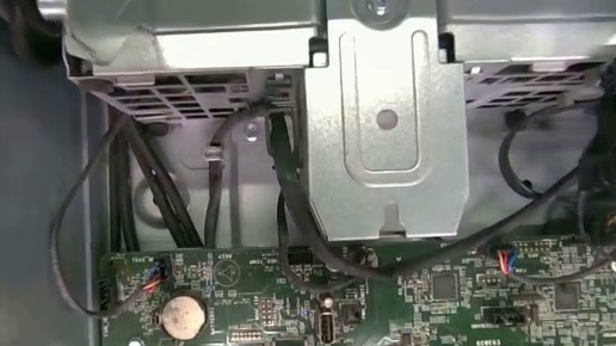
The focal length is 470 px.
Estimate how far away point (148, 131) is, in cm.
23.9
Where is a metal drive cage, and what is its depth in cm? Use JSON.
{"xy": [385, 78], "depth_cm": 14.3}
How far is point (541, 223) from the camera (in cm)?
23.8
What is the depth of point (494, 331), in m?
0.225
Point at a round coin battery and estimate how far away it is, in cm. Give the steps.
Pixel: (183, 314)
Opposite edges: (167, 333), (199, 301)
Apparent size = √((199 - 167)² + (333 - 301)²) = 45 px
Actual size ≈ 2.1 cm
Depth = focal length · actual size / apparent size = 470 · 2.1 / 45 = 21.9 cm
